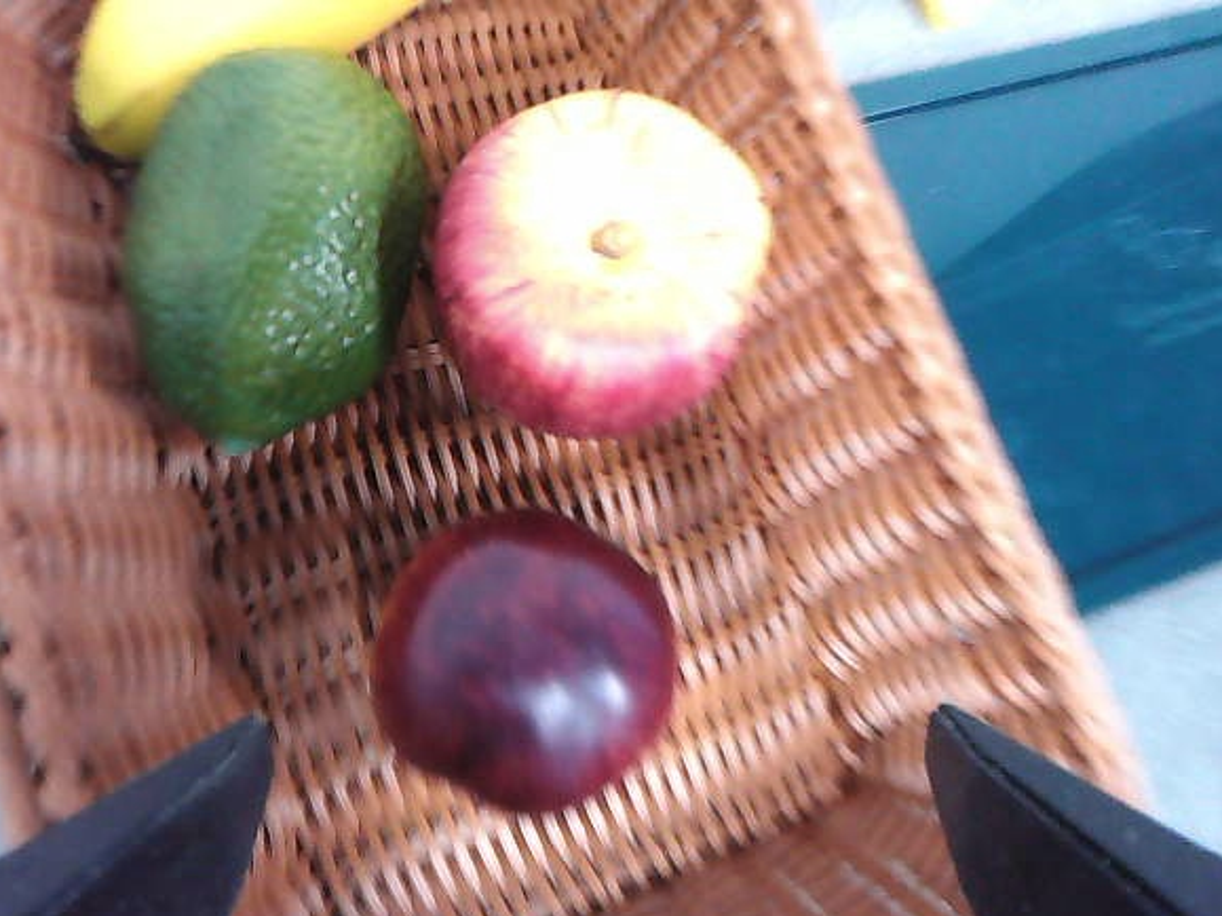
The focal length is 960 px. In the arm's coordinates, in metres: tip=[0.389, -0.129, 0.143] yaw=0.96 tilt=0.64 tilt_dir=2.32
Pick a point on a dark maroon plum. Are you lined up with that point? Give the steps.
Dark maroon plum: at (526, 657)
Where the gripper would land, going straight down: (568, 746)
Gap right in the image: about -0.008 m
Gap up in the image: about 0.015 m
Image right, in the arm's axes = (cos(yaw), sin(yaw)) = (cos(0.96), sin(0.96)) = (0.574, 0.819)
Image up, in the arm's axes = (-sin(yaw), cos(yaw)) = (-0.819, 0.574)
Move = gap right * image right + gap up * image up = -0.008 * (0.574, 0.819) + 0.015 * (-0.819, 0.574) = (-0.017, 0.002) m
New position = tip + move = (0.389, -0.129) + (-0.017, 0.002) = (0.372, -0.127) m
Distance to move = sqrt((-0.017)^2 + 0.002^2) = 0.017 m
Lined up (within 0.02 m)? 0.017 < 0.02, so yes
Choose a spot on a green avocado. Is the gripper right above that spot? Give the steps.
Green avocado: at (273, 237)
Where the gripper would land, going straight down: (568, 746)
Gap right in the image: about -0.058 m
Gap up in the image: about 0.096 m
Image right, in the arm's axes = (cos(yaw), sin(yaw)) = (cos(0.96), sin(0.96)) = (0.574, 0.819)
Image up, in the arm's axes = (-sin(yaw), cos(yaw)) = (-0.819, 0.574)
Move = gap right * image right + gap up * image up = -0.058 * (0.574, 0.819) + 0.096 * (-0.819, 0.574) = (-0.112, 0.008) m
New position = tip + move = (0.389, -0.129) + (-0.112, 0.008) = (0.277, -0.121) m
Distance to move = sqrt((-0.112)^2 + 0.008^2) = 0.112 m
Lined up (within 0.02 m)? 0.112 >= 0.02, so no
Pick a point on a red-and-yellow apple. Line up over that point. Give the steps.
Red-and-yellow apple: at (598, 254)
Where the gripper would land, going straight down: (568, 746)
Gap right in the image: about 0.004 m
Gap up in the image: about 0.092 m
Image right, in the arm's axes = (cos(yaw), sin(yaw)) = (cos(0.96), sin(0.96)) = (0.574, 0.819)
Image up, in the arm's axes = (-sin(yaw), cos(yaw)) = (-0.819, 0.574)
Move = gap right * image right + gap up * image up = 0.004 * (0.574, 0.819) + 0.092 * (-0.819, 0.574) = (-0.073, 0.056) m
New position = tip + move = (0.389, -0.129) + (-0.073, 0.056) = (0.316, -0.073) m
Distance to move = sqrt((-0.073)^2 + 0.056^2) = 0.092 m
Already lined up (within 0.02 m)? 0.092 >= 0.02, so no
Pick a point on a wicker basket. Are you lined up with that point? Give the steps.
Wicker basket: at (862, 530)
Where the gripper would land, going straight down: (568, 746)
Gap right in the image: about 0.072 m
Gap up in the image: about 0.049 m
Image right, in the arm's axes = (cos(yaw), sin(yaw)) = (cos(0.96), sin(0.96)) = (0.574, 0.819)
Image up, in the arm's axes = (-sin(yaw), cos(yaw)) = (-0.819, 0.574)
Move = gap right * image right + gap up * image up = 0.072 * (0.574, 0.819) + 0.049 * (-0.819, 0.574) = (0.001, 0.087) m
New position = tip + move = (0.389, -0.129) + (0.001, 0.087) = (0.390, -0.042) m
Distance to move = sqrt(0.001^2 + 0.087^2) = 0.087 m
Lined up (within 0.02 m)? 0.087 >= 0.02, so no
